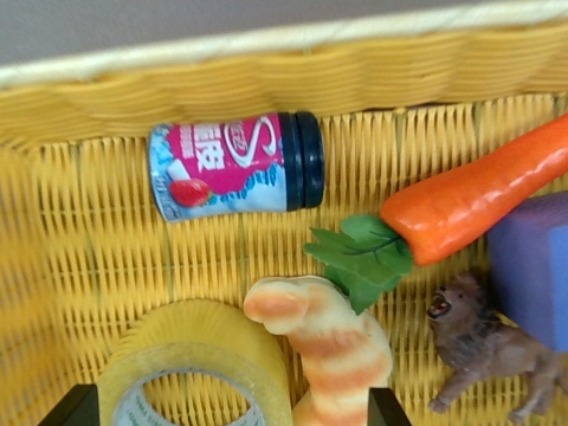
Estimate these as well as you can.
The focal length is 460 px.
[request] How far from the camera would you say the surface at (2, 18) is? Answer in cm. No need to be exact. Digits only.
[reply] 23
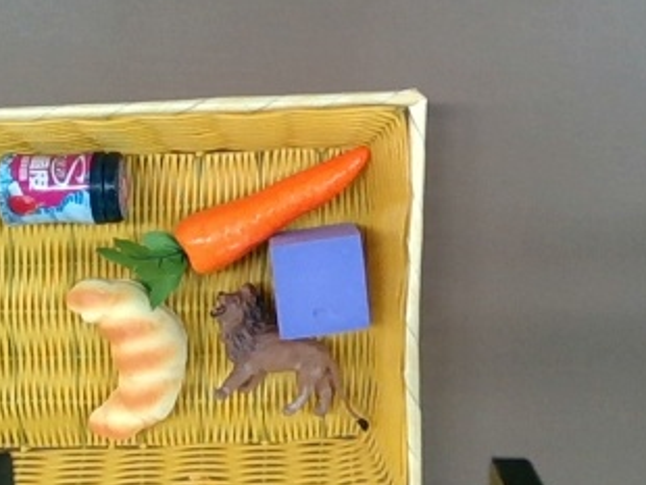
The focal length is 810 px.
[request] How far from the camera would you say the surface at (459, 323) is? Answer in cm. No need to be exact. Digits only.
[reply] 59
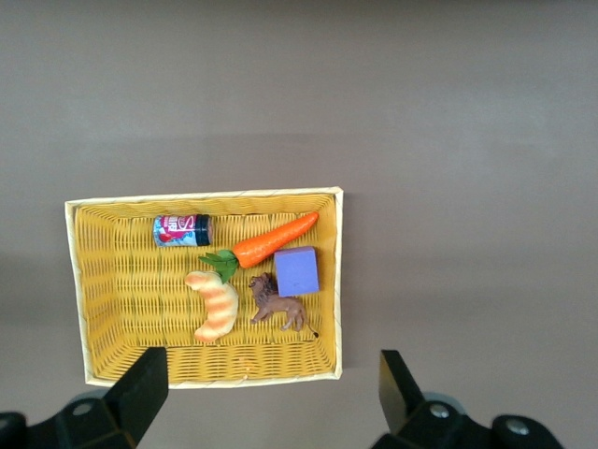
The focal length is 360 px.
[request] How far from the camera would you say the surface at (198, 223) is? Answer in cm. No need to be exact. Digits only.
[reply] 53
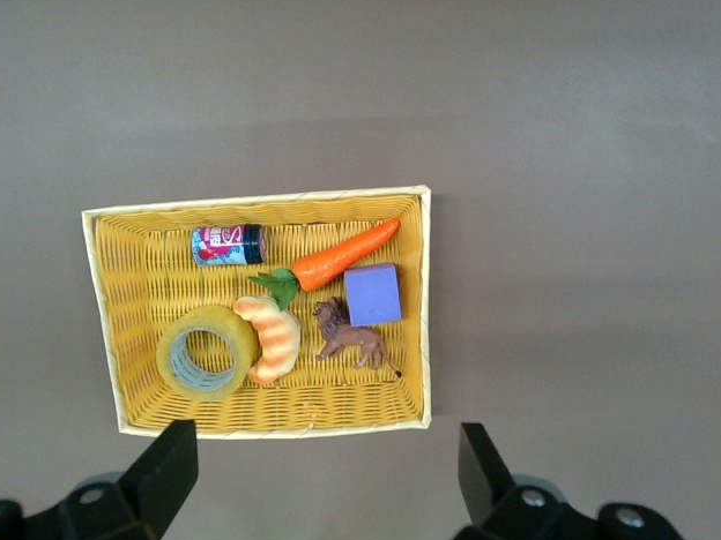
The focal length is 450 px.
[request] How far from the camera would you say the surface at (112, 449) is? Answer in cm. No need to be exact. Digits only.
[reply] 62
